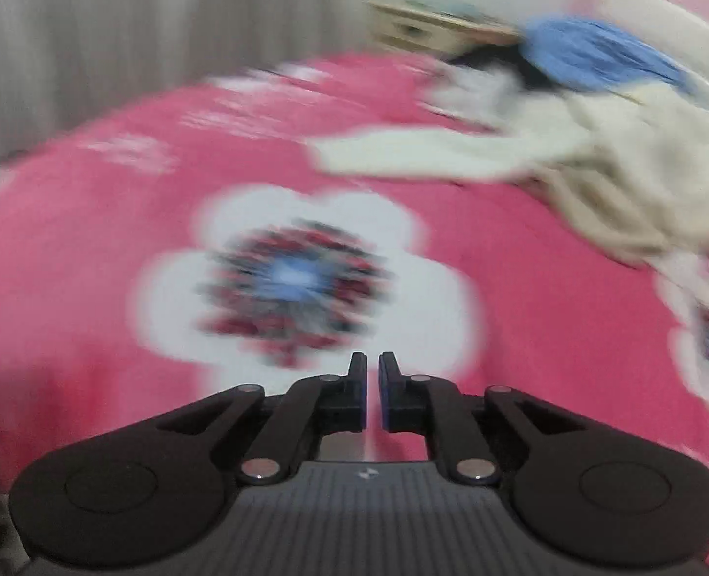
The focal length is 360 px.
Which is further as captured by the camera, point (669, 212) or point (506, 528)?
point (669, 212)

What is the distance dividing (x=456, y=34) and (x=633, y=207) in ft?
3.65

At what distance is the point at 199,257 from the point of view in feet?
0.88

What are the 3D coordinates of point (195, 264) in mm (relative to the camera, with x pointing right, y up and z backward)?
(-123, 17, -265)

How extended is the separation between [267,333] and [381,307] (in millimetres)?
77

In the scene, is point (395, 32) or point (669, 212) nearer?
point (669, 212)

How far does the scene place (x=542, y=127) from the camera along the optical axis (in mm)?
384

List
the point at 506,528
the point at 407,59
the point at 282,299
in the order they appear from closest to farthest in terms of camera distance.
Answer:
the point at 506,528 < the point at 282,299 < the point at 407,59

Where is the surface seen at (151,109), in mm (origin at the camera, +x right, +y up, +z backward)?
(-330, 281, -470)

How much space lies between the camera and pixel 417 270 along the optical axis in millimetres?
268

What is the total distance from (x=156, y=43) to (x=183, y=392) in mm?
1398

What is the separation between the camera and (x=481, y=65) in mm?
483

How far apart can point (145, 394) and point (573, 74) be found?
0.54 metres

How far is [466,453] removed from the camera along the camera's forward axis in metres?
0.06

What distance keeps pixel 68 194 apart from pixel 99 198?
0.220 ft

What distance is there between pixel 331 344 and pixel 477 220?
7.15 inches

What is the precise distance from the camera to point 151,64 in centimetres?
103.1

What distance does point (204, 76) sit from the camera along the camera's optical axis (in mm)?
1192

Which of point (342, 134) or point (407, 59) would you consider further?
point (407, 59)

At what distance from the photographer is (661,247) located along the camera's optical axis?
0.917 feet

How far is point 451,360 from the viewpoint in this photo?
0.707ft

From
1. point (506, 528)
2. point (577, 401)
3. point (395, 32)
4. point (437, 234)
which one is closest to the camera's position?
point (506, 528)

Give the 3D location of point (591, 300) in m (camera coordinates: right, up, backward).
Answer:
(0.189, -0.012, -0.249)
